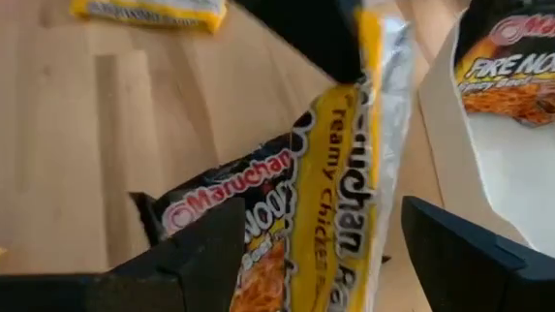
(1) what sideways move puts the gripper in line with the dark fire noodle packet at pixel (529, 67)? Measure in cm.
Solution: right 17.1 centimeters
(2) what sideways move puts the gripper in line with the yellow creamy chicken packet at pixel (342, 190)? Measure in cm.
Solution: right 0.3 centimeters
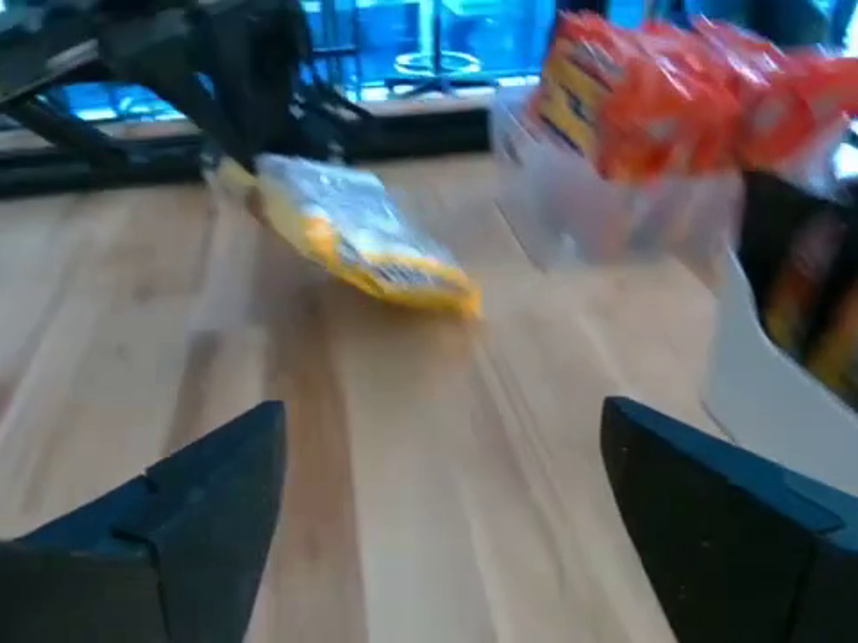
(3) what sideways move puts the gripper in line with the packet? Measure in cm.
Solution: left 2.9 centimeters
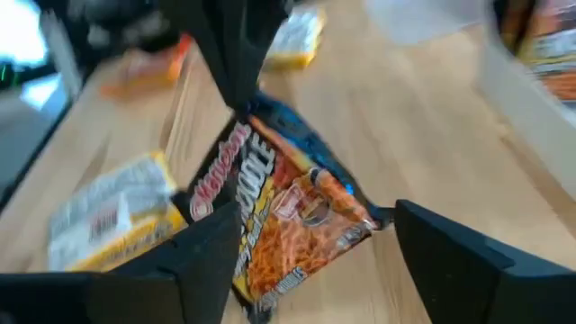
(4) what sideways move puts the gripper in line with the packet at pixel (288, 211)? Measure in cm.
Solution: left 1.4 centimeters
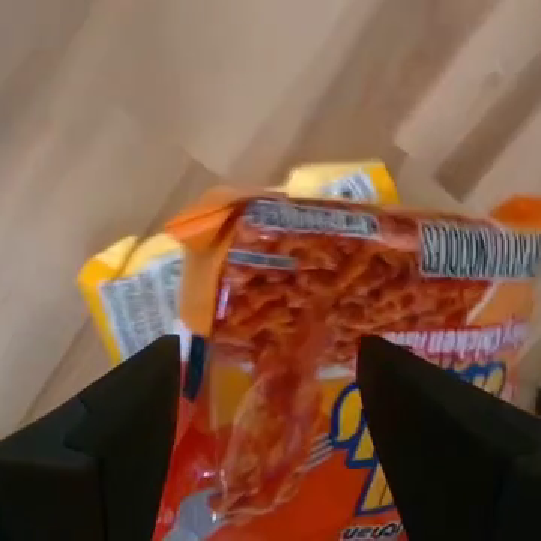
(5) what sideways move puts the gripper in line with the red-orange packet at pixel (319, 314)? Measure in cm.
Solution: right 1.1 centimeters
